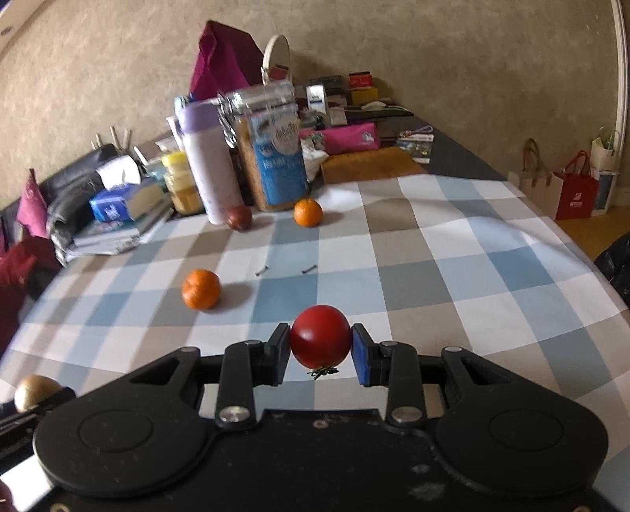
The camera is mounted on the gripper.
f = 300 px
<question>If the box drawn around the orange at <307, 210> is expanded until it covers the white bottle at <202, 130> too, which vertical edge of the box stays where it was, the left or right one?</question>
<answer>right</answer>
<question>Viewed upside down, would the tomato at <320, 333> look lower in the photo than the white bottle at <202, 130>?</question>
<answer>no</answer>
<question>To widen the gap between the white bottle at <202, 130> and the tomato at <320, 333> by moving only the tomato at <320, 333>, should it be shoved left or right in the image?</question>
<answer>right</answer>
